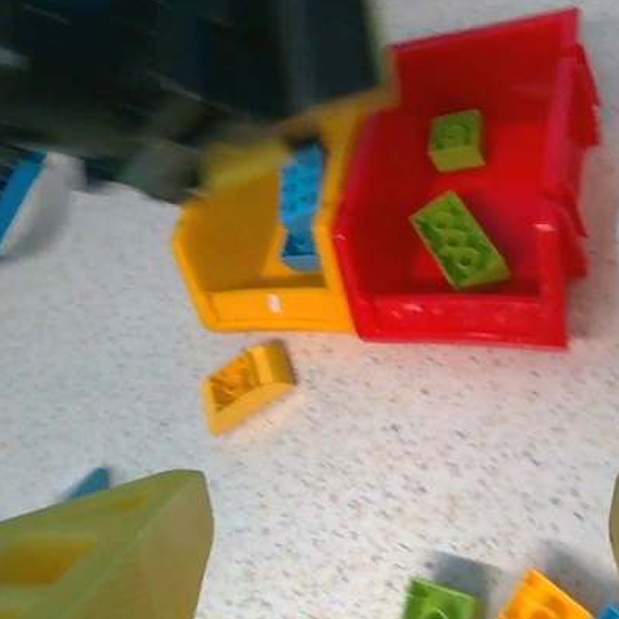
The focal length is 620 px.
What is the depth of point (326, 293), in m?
0.355
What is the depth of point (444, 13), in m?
0.506
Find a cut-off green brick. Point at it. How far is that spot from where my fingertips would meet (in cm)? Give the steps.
Where the fingertips would meet: at (409, 500), depth ≈ 9.3 cm
Cut-off green brick: at (441, 615), depth ≈ 27.0 cm
Forward = object depth − fingertip depth = 27.0 − 9.3 = 17.7 cm
Right of the fingertips ≈ 1.7 cm
Down from the fingertips ≈ 11.7 cm
Straight-line distance = √(forward² + right² + down²) = √(17.7² + 1.7² + 11.7²) = 21.3 cm
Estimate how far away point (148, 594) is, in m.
0.072
